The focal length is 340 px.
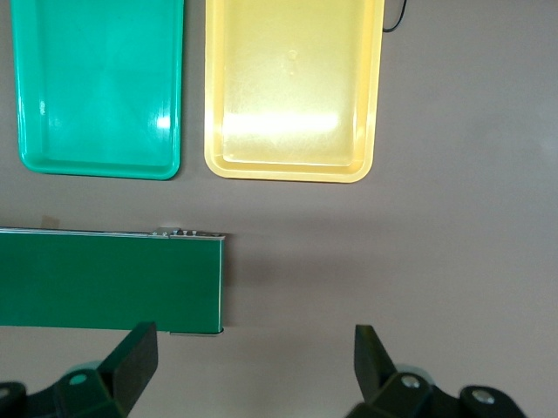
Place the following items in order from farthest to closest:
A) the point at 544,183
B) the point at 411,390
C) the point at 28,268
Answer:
the point at 544,183 > the point at 28,268 > the point at 411,390

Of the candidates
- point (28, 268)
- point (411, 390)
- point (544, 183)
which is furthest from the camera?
point (544, 183)

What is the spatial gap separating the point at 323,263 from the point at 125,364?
48.0 centimetres

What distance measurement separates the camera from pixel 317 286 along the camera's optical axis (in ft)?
1.92

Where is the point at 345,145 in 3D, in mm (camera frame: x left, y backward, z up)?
(-105, -553, 106)

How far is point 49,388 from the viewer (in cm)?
10.6

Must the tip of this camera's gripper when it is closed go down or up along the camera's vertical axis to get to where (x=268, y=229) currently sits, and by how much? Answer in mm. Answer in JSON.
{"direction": "up", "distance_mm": 28}

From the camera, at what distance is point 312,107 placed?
21.38 inches

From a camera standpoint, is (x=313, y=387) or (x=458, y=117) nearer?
(x=458, y=117)

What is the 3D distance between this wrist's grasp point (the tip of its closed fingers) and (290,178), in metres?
0.39

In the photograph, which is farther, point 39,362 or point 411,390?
point 39,362

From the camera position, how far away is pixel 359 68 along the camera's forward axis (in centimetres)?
53.2

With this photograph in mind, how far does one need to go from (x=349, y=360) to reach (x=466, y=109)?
475mm

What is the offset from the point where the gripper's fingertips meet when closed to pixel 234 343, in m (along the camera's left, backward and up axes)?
(0.072, -0.435, -0.178)

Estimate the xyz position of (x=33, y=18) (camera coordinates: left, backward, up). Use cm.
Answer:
(38.2, -51.7, 29.6)

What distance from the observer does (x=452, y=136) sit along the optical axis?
1.812 feet

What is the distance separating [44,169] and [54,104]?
0.350ft

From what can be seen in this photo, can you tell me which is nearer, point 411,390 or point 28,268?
point 411,390

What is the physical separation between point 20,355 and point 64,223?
260 mm

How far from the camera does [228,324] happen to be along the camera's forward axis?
59.4 cm

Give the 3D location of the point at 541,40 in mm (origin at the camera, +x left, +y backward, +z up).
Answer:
(-415, -533, 271)

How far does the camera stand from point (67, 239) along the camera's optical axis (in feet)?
1.64

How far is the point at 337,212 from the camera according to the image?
0.57 m

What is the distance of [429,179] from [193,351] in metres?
0.51

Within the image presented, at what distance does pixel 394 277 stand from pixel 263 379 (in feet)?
0.98

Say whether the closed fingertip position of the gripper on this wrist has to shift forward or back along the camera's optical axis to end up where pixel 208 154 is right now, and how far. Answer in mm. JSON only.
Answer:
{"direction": "forward", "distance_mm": 364}

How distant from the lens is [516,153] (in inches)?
21.95
